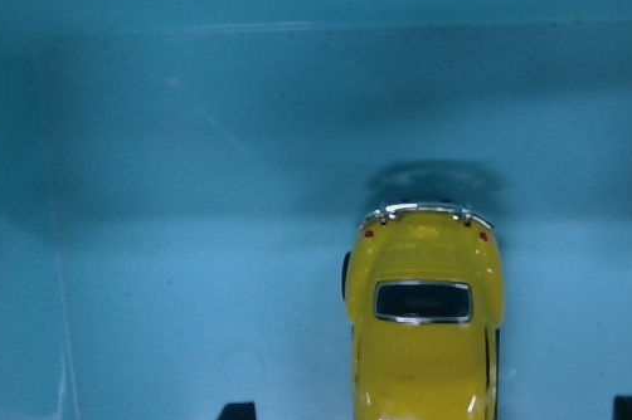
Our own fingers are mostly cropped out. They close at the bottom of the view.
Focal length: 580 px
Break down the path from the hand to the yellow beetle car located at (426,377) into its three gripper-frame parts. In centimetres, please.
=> Left by 0.2 cm, up by 1.0 cm and forward by 0.1 cm
